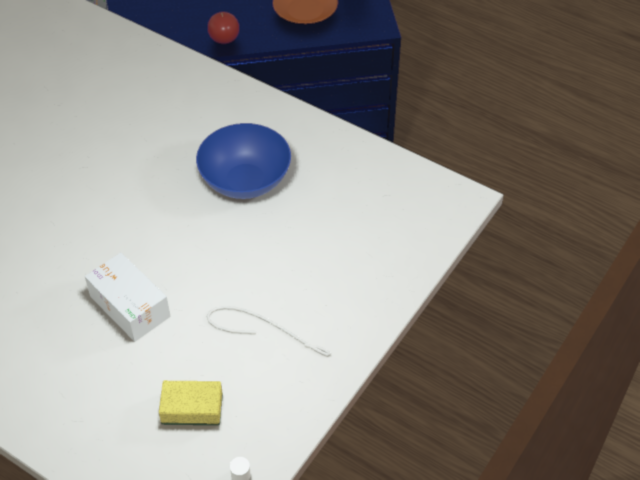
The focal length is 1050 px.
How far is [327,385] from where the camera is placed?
1.655 meters

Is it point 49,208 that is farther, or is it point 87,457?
point 49,208

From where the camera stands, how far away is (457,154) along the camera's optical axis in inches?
122.86

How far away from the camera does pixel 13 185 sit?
6.305 ft

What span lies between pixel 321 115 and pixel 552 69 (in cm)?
154.2

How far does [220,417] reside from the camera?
1.615 metres

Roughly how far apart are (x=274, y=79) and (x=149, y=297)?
1.095 m

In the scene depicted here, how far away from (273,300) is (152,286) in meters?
0.203

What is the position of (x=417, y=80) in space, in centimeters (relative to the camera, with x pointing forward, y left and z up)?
(332.3, -30.8, 50.4)

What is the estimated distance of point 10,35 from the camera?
86.00 inches

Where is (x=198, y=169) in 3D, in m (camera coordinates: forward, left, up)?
(1.864, 0.215, 0.125)

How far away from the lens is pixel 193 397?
63.02 inches

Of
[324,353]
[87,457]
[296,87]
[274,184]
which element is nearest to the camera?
[87,457]

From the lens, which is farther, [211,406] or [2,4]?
[2,4]

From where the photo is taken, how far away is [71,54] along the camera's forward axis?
7.044 ft

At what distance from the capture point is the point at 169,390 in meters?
1.609

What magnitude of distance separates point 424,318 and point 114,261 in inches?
47.09

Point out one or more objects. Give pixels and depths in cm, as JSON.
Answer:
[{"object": "bowl", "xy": [243, 160], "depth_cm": 195.2}]
